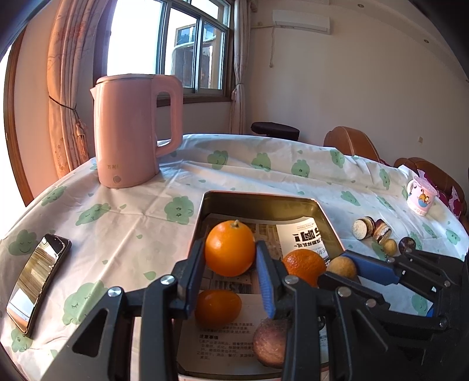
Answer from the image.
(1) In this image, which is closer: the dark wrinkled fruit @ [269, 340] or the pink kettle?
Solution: The dark wrinkled fruit
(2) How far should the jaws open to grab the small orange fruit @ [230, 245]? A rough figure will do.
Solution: About 3 cm
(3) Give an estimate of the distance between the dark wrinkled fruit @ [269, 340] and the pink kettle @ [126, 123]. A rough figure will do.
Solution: About 35 cm
